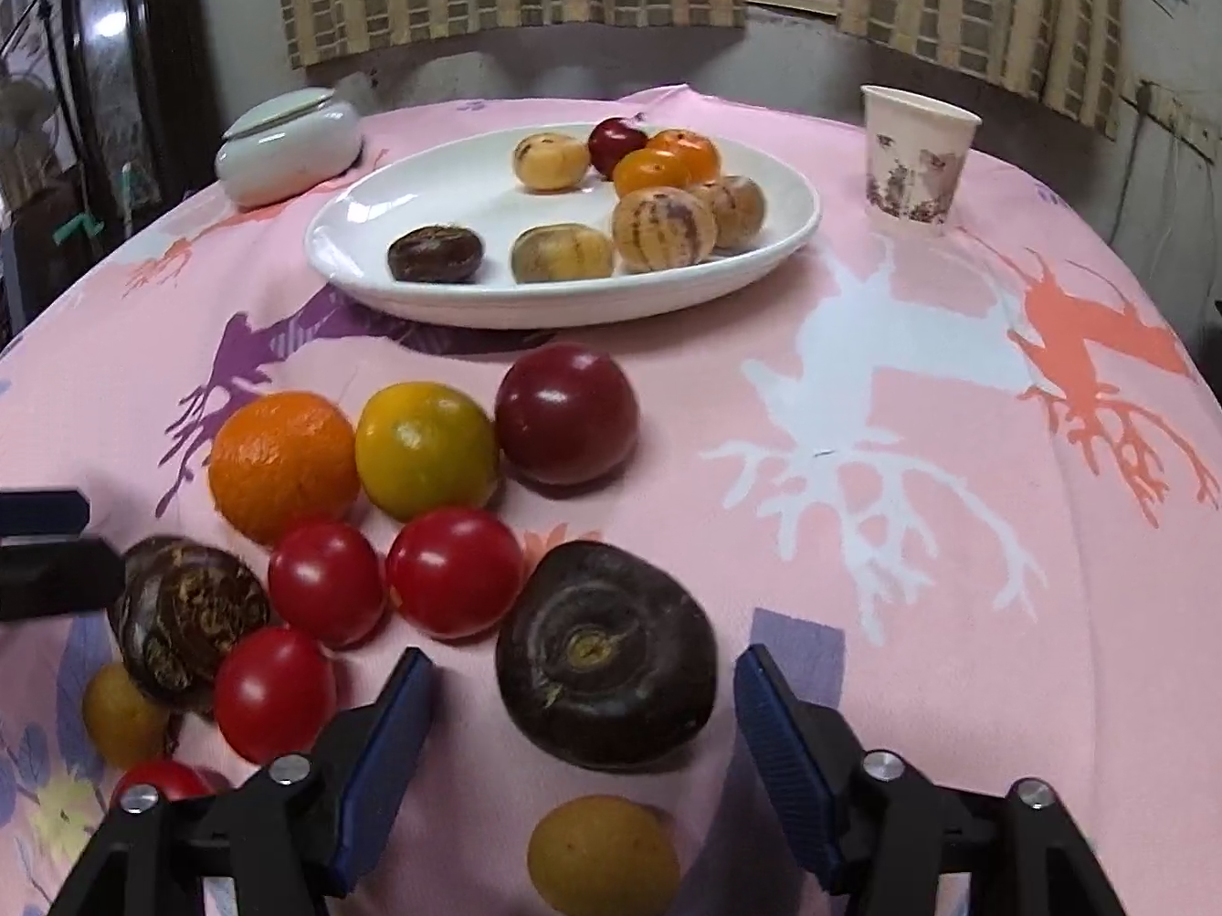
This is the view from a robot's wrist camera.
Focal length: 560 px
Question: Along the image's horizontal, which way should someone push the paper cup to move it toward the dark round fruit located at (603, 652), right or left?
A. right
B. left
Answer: B

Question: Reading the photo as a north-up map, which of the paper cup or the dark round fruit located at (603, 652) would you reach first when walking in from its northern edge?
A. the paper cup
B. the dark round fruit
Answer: A

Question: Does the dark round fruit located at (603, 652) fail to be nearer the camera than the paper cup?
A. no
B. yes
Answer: A

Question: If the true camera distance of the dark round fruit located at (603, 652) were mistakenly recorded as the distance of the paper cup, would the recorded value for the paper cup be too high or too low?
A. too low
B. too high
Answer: A

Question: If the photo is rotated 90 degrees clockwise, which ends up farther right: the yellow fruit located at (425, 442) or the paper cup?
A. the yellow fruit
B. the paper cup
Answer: B

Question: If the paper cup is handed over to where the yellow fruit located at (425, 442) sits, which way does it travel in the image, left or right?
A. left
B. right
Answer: A

